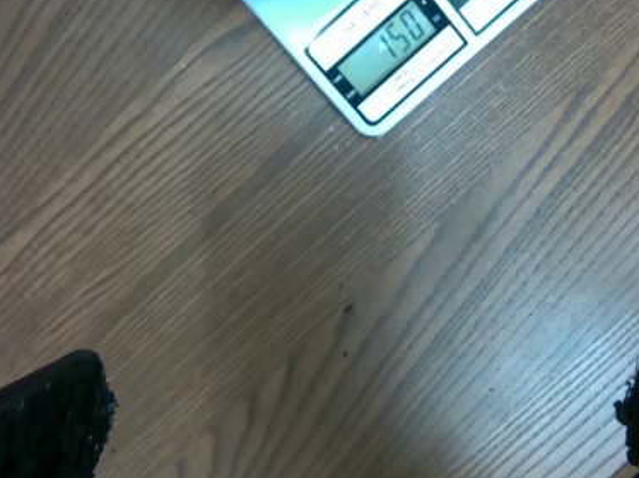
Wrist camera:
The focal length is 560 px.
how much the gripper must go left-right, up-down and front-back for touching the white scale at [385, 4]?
0.2 cm to the right, 3.1 cm up, 22.7 cm forward

